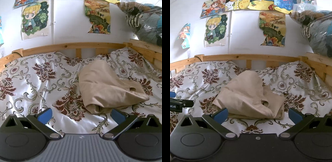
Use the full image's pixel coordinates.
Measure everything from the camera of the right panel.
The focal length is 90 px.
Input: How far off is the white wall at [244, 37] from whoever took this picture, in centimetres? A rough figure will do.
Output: Around 86 centimetres.
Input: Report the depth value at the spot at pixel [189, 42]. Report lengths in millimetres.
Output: Depth: 848 millimetres.
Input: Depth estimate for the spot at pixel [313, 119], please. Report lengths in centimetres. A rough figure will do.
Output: I'd estimate 7 centimetres.
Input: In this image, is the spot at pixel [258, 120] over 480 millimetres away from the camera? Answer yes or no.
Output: No.
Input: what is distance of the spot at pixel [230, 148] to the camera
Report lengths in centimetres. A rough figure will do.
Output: Its depth is about 4 centimetres.
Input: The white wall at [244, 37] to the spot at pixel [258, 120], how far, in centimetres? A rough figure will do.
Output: Somewhere around 79 centimetres.
